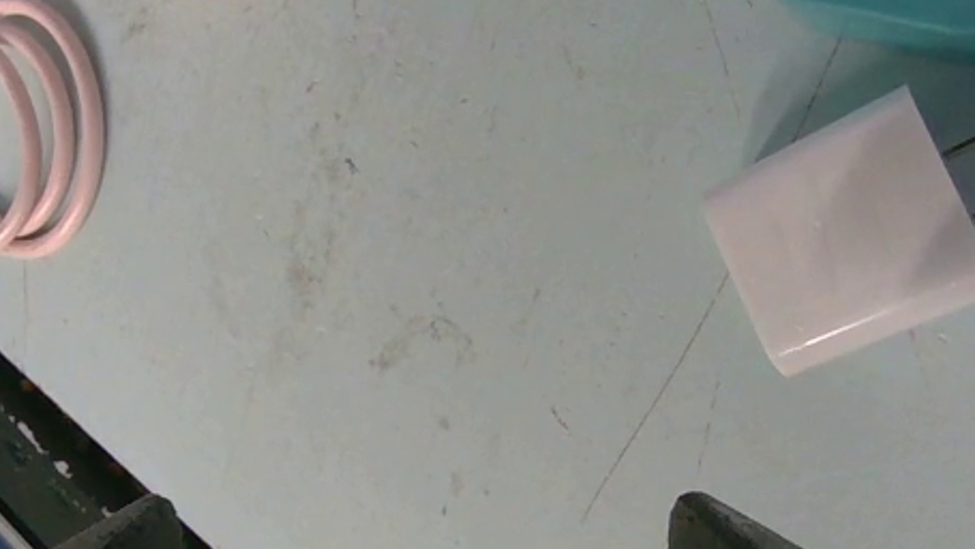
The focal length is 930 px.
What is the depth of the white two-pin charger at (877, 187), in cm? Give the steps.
Physical size ≈ 4.1 cm
Endpoints: (842, 116), (942, 315)
Size in pixels = √((942 - 842)² + (315 - 116)²) = 223 px
Distance from the camera = focal length × physical size / size in pixels = 930 × 4.1 / 223 = 17.1 cm
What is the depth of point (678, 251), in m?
0.217
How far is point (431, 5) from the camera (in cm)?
24.6
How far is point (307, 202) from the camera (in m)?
0.279
